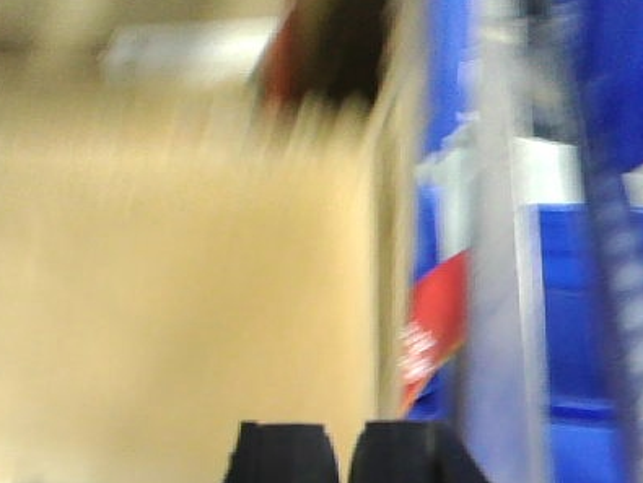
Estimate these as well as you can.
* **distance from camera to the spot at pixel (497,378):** 39.5 cm.
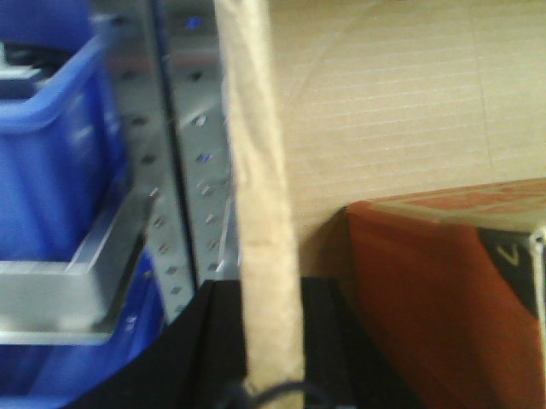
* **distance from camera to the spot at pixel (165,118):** 38.0 cm.
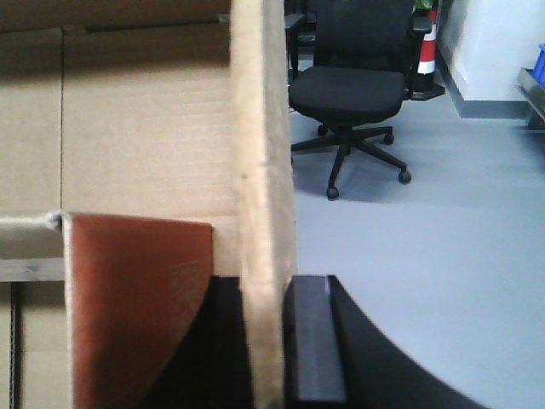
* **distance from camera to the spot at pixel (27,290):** 28.3 cm.
